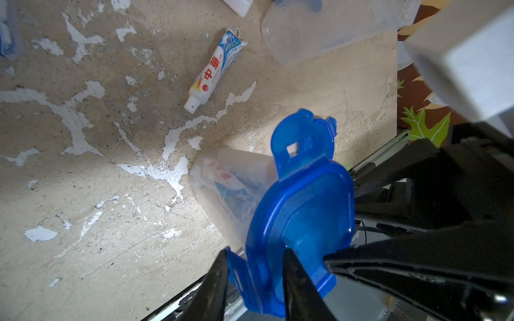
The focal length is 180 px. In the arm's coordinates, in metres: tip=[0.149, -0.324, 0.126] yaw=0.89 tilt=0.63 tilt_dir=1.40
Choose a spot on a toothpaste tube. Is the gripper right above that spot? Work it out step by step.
Toothpaste tube: pixel (213, 69)
Where the gripper would land: (255, 260)
Error right in the picture ≈ 0.023 m, ignoring height (the point only appears left of the landing spot because of the viewpoint)
Error up in the picture ≈ 0.118 m
Picture right, in the arm's axes = (cos(yaw), sin(yaw)) = (cos(0.89), sin(0.89)) = (0.629, 0.777)
Picture up, in the arm's axes = (-sin(yaw), cos(yaw)) = (-0.777, 0.629)
Move = error right × picture right + error up × picture up = 0.023 × (0.629, 0.777) + 0.118 × (-0.777, 0.629) = (-0.077, 0.092) m
Goal = tip + move = (0.149, -0.324) + (-0.077, 0.092) = (0.072, -0.232) m
Length of the move = √((-0.077)² + 0.092²) = 0.120 m
Lined up (within 0.02 m)? 0.120 ≥ 0.02, so no
